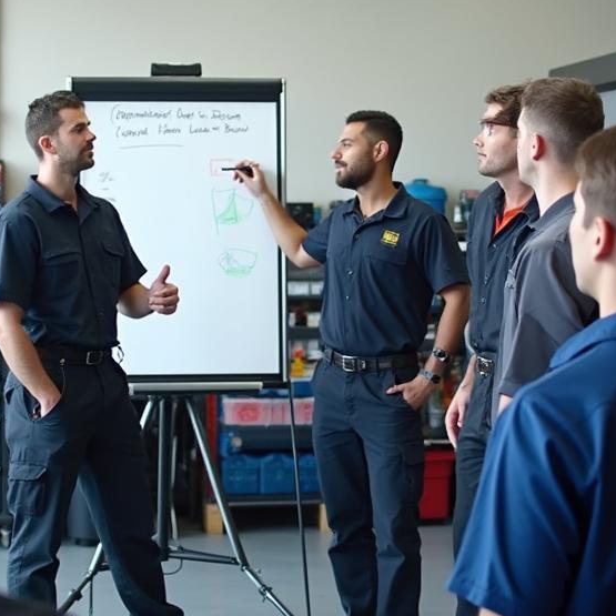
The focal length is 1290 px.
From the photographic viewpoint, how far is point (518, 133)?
11.5 feet

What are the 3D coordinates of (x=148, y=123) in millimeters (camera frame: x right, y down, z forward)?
(-580, -668, 4677)

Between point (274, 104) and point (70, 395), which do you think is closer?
point (70, 395)

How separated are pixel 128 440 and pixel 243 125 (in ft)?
4.30

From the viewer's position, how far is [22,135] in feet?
23.5

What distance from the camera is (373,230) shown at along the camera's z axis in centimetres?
429

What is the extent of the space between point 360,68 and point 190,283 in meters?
3.18

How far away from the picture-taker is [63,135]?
4.02 m

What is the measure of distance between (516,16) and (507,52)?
0.23 meters

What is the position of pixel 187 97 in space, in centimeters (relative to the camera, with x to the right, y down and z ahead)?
(-44, -76, 468)

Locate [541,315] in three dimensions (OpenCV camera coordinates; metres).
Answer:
(0.53, 0.02, 2.97)

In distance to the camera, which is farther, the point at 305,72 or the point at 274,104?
the point at 305,72

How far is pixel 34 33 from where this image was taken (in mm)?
7227

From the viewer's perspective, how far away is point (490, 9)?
765 cm

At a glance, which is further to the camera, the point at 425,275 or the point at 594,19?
the point at 594,19

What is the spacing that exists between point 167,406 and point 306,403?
231 cm

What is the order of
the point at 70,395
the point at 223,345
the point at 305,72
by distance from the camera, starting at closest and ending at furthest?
the point at 70,395 < the point at 223,345 < the point at 305,72

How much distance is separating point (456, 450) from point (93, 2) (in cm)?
439

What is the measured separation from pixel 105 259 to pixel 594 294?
8.35 ft

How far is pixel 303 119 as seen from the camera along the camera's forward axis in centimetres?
744

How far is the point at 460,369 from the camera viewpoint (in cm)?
735

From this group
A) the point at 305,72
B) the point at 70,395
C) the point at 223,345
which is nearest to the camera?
the point at 70,395

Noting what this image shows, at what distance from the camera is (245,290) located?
15.4 ft
